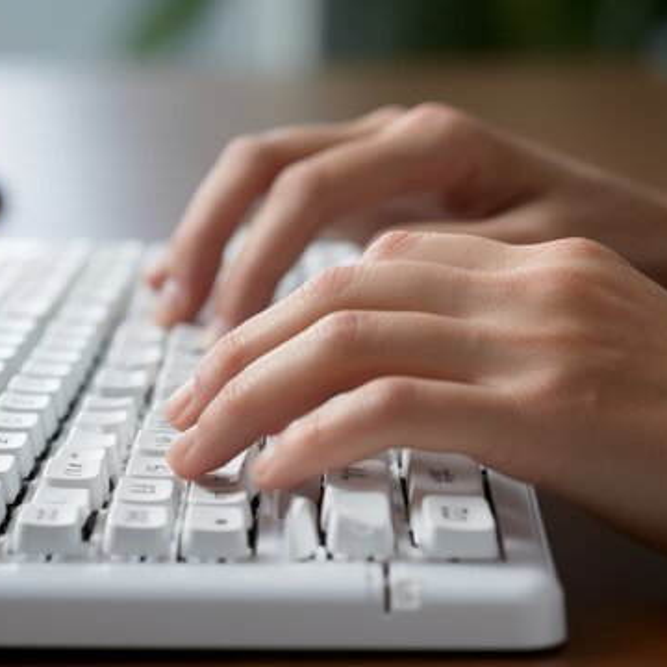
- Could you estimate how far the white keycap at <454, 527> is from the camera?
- 0.420m
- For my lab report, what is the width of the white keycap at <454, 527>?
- 0.015m
